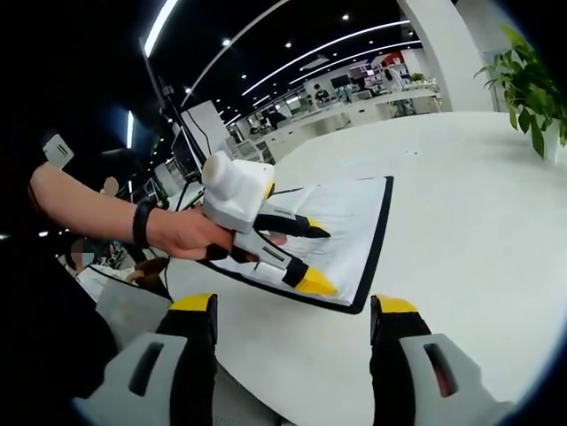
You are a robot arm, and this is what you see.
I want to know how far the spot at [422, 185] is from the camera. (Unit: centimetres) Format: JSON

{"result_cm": 30.2}

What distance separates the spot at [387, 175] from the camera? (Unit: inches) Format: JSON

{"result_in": 15.3}

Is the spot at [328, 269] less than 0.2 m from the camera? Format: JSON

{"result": false}

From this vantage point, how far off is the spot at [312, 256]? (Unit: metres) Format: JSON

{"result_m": 0.281}

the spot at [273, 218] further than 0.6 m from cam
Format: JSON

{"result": false}

